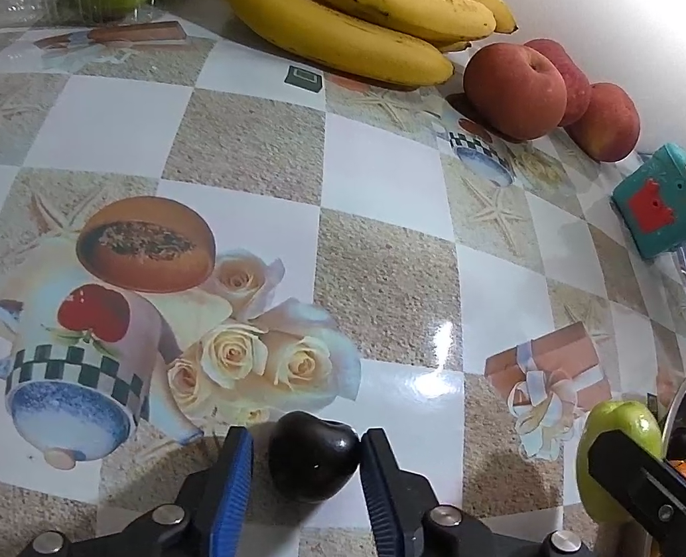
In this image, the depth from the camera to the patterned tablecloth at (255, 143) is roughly 17.6cm.
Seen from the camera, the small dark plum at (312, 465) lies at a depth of 10.8cm.
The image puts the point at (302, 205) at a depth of 16.9cm.
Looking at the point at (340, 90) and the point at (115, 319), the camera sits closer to the point at (115, 319).
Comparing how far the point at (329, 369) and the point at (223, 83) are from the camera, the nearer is the point at (329, 369).
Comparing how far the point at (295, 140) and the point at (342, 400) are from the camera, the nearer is the point at (342, 400).
